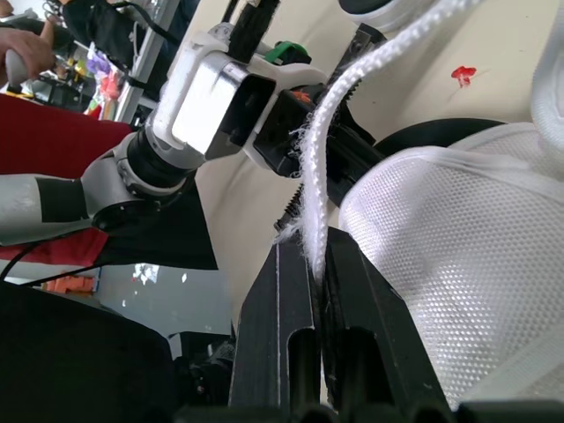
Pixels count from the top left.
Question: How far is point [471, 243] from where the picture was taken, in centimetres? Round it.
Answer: That's 11 cm.

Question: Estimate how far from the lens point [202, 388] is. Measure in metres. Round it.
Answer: It's 0.36 m away.

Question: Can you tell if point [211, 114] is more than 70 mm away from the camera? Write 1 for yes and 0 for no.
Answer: 1

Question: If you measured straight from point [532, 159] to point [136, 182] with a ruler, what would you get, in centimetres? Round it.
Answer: It comes to 28 cm.

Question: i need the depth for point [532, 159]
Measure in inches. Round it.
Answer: 5 in, roughly.

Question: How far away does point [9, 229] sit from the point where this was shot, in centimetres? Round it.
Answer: 28 cm.

